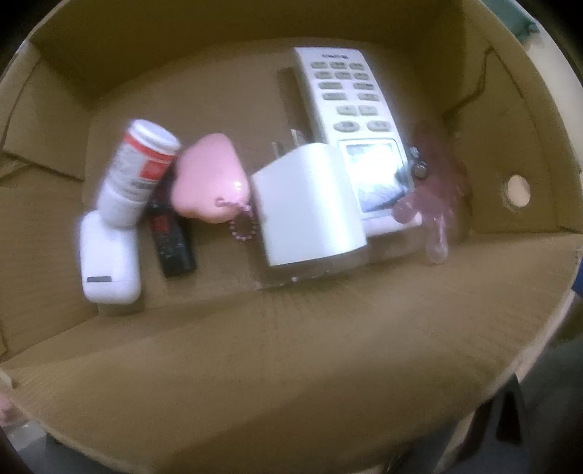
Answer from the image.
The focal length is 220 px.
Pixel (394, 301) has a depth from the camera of 2.6 inches.
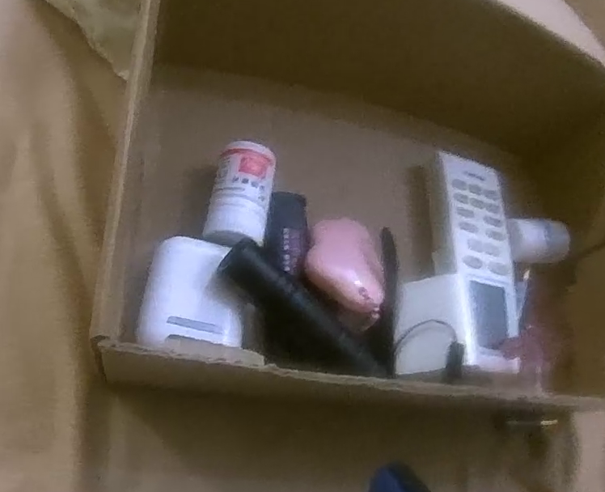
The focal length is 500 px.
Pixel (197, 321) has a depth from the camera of 7.7 inches.
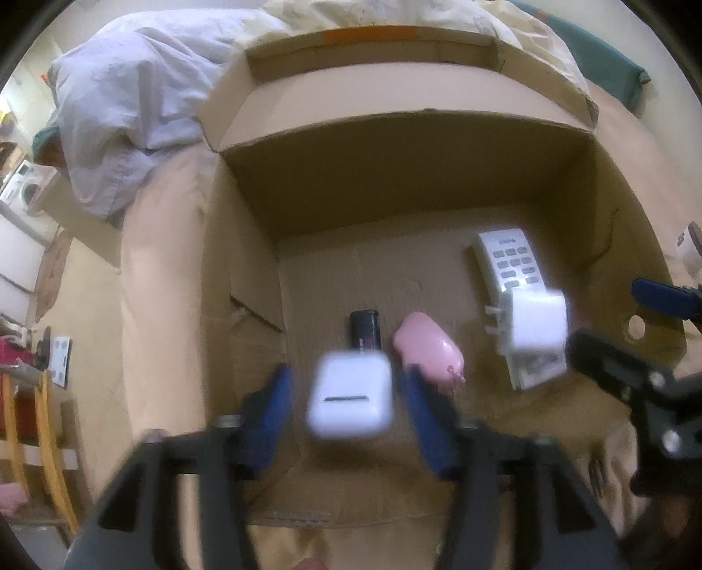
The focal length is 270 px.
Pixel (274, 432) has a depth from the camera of 3.4 inches.
